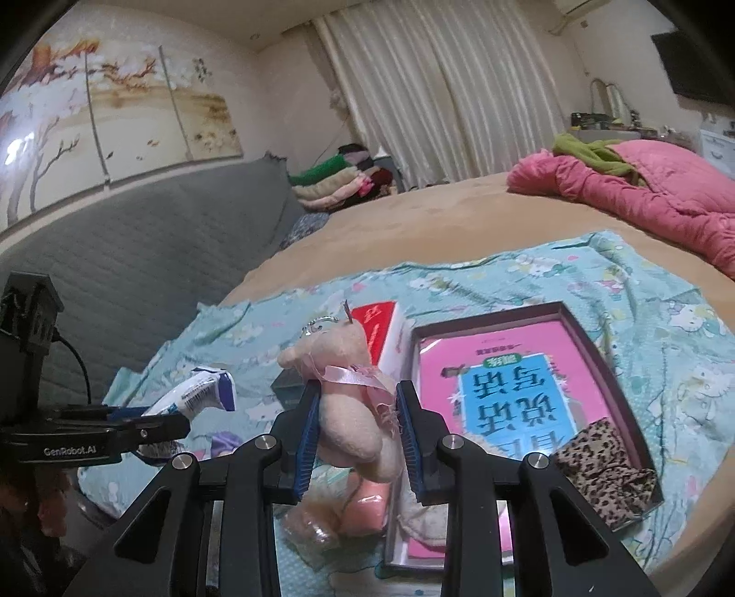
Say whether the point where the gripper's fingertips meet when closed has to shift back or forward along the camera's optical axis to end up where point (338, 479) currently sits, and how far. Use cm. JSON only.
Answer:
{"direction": "forward", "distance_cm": 11.2}

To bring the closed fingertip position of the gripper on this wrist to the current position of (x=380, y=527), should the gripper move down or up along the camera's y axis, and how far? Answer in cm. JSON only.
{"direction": "down", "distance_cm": 12.2}

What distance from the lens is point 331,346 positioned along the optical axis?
0.14 meters

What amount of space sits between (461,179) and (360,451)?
115.47 inches

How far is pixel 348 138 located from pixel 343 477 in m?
2.94

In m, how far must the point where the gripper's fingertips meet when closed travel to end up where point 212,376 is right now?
0.12

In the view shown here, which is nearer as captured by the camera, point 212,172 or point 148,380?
point 148,380

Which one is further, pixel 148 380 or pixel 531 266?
pixel 148 380

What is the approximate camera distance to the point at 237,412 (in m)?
0.40

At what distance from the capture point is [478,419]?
26.1 cm

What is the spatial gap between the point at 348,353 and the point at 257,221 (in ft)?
4.70

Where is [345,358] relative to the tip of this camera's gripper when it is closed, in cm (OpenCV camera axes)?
(-0.9, -1.5, 0.8)

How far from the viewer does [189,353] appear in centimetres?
60.0

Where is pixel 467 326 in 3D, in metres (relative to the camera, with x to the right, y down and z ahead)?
(0.145, 0.017, 0.372)

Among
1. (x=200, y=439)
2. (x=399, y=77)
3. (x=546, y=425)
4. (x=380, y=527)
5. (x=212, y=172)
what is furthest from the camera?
(x=399, y=77)

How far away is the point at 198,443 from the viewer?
0.35 m

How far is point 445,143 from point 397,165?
1.786ft

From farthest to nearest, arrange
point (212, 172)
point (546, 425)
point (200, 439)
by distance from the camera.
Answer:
1. point (212, 172)
2. point (200, 439)
3. point (546, 425)

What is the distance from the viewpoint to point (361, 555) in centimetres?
17.6

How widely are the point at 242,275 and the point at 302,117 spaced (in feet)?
7.32

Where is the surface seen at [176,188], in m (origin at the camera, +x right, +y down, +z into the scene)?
(-0.773, -0.525, 0.908)

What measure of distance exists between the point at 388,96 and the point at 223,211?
6.937 ft

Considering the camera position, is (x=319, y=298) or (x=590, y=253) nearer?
(x=590, y=253)

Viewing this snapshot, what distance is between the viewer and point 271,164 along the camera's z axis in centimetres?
168.1

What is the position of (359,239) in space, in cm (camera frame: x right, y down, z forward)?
(-1.2, -27.4, 101.6)

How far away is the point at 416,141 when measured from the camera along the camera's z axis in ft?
7.76

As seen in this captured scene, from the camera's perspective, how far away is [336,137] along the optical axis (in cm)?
245.7
